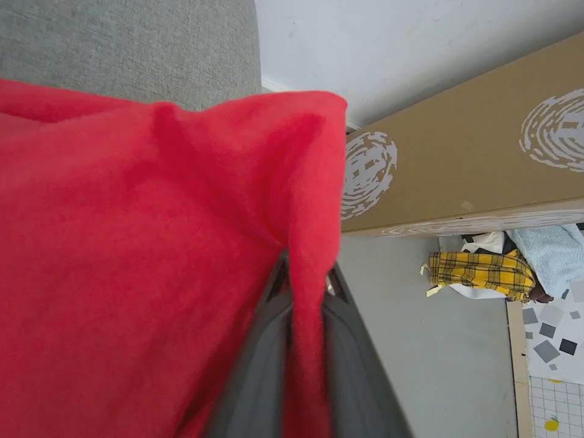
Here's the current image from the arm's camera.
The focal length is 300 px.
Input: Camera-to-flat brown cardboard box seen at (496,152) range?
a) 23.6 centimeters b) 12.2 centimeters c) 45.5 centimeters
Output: c) 45.5 centimeters
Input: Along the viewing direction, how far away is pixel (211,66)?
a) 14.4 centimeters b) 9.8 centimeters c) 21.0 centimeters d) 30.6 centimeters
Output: c) 21.0 centimeters
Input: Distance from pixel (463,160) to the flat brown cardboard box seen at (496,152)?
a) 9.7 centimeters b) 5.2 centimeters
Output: b) 5.2 centimeters
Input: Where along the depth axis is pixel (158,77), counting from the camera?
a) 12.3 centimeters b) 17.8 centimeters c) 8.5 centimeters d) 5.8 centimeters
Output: b) 17.8 centimeters
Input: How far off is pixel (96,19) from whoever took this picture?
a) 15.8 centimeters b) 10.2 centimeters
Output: a) 15.8 centimeters
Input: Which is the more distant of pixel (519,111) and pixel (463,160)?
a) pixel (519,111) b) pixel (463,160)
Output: b) pixel (463,160)
